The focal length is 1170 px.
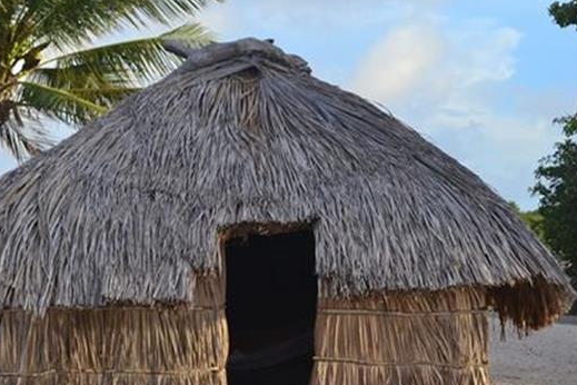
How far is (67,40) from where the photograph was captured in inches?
731

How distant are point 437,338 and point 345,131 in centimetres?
195

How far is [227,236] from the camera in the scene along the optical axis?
9.22 m

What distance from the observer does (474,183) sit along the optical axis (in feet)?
32.3

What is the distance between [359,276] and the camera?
881cm

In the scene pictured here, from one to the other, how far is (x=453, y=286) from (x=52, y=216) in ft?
10.3

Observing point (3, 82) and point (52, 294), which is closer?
point (52, 294)

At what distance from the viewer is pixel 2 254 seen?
8927mm

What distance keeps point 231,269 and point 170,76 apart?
11.9ft

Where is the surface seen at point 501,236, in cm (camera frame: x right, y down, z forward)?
(167, 34, 919)

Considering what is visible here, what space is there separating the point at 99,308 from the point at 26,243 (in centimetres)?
76

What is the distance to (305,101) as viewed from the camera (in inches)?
405

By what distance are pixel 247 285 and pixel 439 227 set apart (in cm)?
515

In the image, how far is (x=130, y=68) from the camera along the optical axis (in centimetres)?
1851

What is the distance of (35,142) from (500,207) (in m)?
11.7

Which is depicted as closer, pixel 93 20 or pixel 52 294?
pixel 52 294

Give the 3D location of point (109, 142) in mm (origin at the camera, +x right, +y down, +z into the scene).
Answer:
(-1510, -417, 9834)

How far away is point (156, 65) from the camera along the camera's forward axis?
60.2 ft

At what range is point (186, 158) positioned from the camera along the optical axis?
376 inches

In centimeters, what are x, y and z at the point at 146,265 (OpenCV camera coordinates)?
(-108, 55, 886)

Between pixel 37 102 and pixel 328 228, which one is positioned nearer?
pixel 328 228
